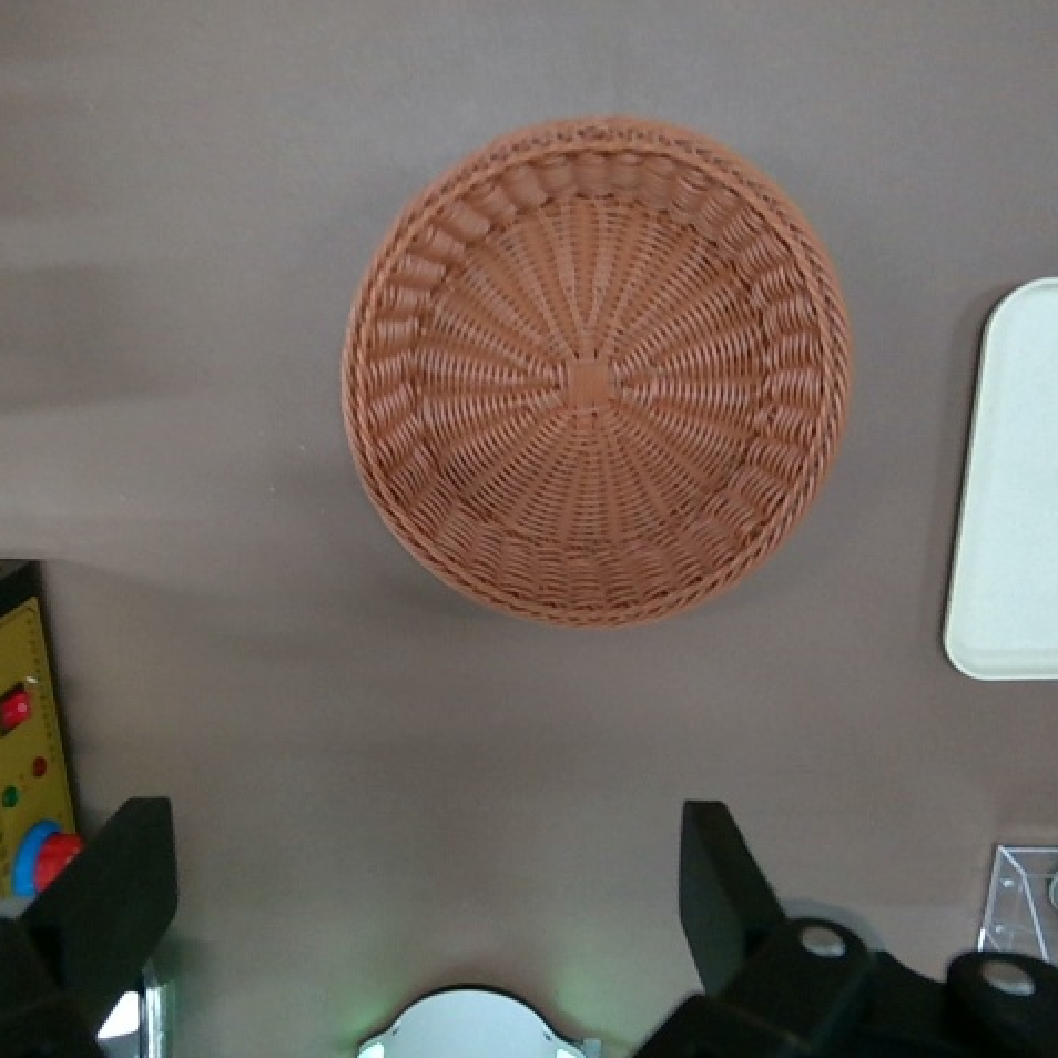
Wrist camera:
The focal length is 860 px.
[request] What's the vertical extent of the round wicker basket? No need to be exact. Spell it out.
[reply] Six centimetres.
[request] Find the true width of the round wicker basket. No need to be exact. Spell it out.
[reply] Twenty-nine centimetres.
